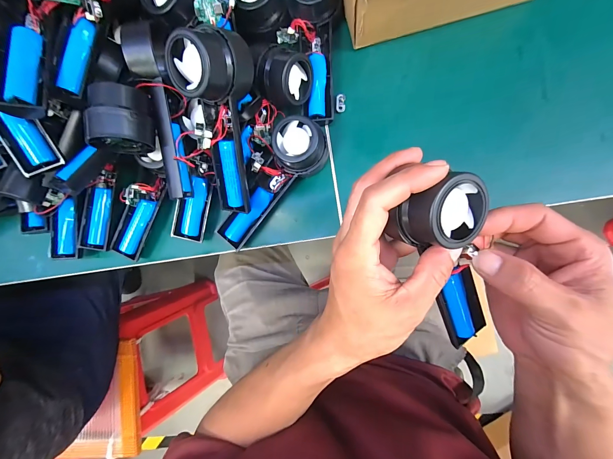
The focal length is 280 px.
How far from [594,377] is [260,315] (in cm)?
38.6

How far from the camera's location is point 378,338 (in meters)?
0.190

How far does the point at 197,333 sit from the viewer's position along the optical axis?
896mm

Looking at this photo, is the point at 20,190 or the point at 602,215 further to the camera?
the point at 602,215

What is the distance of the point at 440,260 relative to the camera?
188 mm

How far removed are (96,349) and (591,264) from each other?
0.726 m

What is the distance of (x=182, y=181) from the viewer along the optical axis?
0.276 m

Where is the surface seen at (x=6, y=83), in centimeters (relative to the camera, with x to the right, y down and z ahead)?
(-23.6, -11.5, 22.0)

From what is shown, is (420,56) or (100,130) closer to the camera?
(100,130)

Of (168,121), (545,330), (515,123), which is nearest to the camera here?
(545,330)

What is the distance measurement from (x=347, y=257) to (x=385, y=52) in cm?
26.8

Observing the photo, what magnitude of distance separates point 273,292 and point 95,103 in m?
0.347

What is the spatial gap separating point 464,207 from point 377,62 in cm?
22.5

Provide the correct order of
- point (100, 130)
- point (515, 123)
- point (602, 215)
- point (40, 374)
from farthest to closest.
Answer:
point (602, 215), point (40, 374), point (515, 123), point (100, 130)

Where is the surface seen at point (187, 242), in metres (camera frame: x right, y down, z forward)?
(-0.144, 0.016, 0.338)

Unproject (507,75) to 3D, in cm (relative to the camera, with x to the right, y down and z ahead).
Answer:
(22.0, -16.9, 30.5)

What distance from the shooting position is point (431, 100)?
1.035 ft

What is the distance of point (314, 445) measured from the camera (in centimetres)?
25.5

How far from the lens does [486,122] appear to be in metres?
0.308

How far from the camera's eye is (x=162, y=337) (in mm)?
1038

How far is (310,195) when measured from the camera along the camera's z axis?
1.099 feet

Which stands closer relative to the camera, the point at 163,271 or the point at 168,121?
the point at 168,121

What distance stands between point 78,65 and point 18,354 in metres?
0.487
